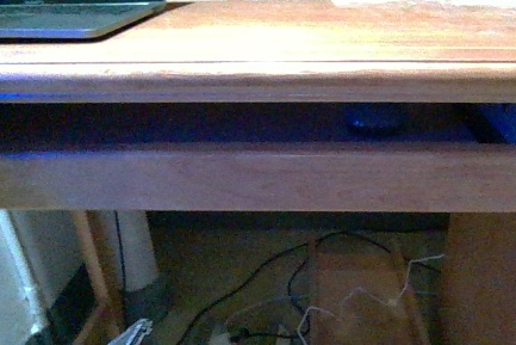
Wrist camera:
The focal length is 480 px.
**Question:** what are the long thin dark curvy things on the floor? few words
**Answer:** Black cables

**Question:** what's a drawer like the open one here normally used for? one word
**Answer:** Storage

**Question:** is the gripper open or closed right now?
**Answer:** I can't tell, since the gripper's fingers aren't clearly visible in this photo.

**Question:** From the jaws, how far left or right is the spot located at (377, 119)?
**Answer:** Right 4 cm

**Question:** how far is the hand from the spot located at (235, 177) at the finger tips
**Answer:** Around 26 cm

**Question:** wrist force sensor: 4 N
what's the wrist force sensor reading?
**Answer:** The wrist force sensor reads 4 N.

